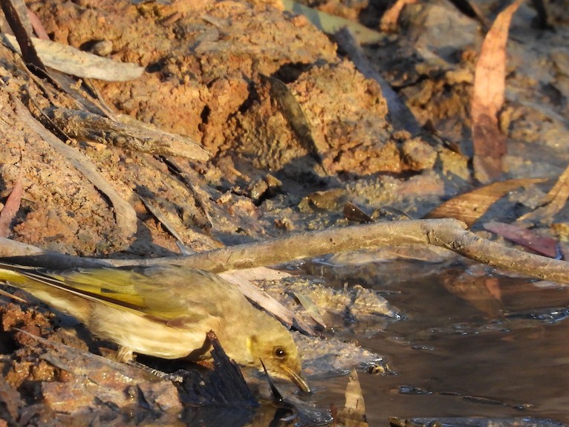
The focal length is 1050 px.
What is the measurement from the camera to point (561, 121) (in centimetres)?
853

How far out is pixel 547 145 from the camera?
8.25m

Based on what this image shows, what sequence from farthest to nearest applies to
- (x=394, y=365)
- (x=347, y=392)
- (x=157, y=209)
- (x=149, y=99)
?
(x=149, y=99) > (x=157, y=209) > (x=394, y=365) > (x=347, y=392)

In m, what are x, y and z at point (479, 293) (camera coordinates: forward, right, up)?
(5.91, 1.09, -0.45)

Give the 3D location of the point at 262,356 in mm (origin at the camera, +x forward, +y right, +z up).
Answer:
(4484, -94, -614)

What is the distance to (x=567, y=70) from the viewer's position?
30.2 ft

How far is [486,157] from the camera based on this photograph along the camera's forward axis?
7703 mm

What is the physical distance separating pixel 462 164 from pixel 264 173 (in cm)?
157

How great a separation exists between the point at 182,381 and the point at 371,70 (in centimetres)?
405

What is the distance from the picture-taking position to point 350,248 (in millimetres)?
4564

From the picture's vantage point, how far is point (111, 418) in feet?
12.7

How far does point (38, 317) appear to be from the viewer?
430 cm

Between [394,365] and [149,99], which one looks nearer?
[394,365]

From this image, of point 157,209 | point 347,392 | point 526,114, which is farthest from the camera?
point 526,114

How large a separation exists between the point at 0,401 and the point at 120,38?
148 inches

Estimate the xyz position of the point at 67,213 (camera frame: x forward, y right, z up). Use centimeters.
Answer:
(509, -106, 0)

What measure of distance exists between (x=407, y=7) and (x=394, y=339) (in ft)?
13.9

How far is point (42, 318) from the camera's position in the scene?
431cm

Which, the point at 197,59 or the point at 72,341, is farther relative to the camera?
the point at 197,59

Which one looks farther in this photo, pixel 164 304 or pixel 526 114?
pixel 526 114

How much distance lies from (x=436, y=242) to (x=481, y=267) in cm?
187

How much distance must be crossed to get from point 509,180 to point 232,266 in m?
3.09

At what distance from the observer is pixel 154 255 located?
17.0ft
